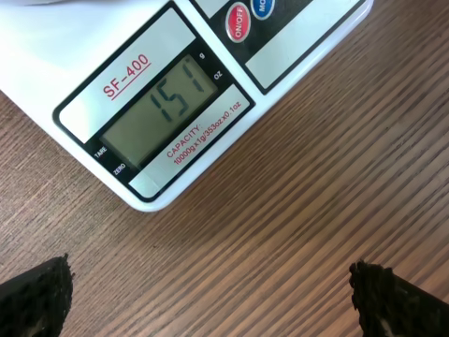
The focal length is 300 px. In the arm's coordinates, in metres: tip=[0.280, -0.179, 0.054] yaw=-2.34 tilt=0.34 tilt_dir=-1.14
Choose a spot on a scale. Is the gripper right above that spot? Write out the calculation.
Scale: at (153, 56)
Where the gripper would land: (202, 214)
Error right in the picture ~ -0.021 m
Error up in the picture ~ 0.074 m
Picture right, in the arm's axes = (cos(yaw), sin(yaw)) = (cos(-2.34), sin(-2.34)) = (-0.696, -0.718)
Picture up, in the arm's axes = (-sin(yaw), cos(yaw)) = (0.718, -0.696)
Move = error right * picture right + error up * picture up = -0.021 * (-0.696, -0.718) + 0.074 * (0.718, -0.696) = (0.068, -0.036) m
Target = tip + move = (0.280, -0.179) + (0.068, -0.036) = (0.348, -0.215) m
Distance to move = sqrt(0.068**2 + (-0.036)**2) = 0.077 m
Lined up (within 0.02 m)? 0.077 >= 0.02, so no
